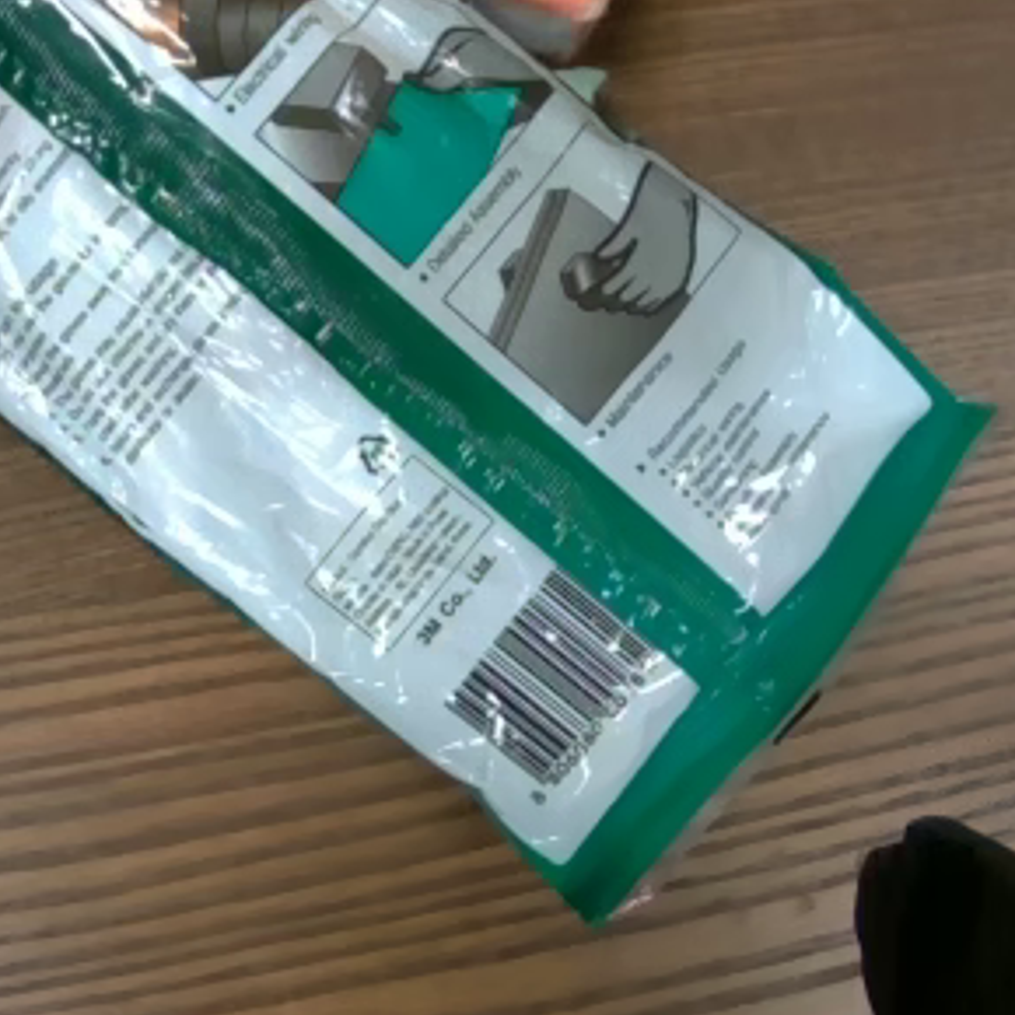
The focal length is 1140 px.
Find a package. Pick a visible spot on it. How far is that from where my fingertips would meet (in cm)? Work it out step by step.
Where the fingertips would meet: at (339, 878), depth ≈ 9.5 cm
Package: at (523, 432), depth ≈ 22.5 cm
Forward = object depth - fingertip depth = 22.5 - 9.5 = 13.0 cm
Right of the fingertips ≈ 3.5 cm
Down from the fingertips ≈ -4.2 cm
Total distance = √(forward² + right² + down²) = √(13.0² + 3.5² + (-4.2)²) = 14.1 cm
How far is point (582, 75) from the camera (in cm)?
26.6
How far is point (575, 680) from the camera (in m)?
0.232
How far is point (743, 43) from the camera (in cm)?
28.2
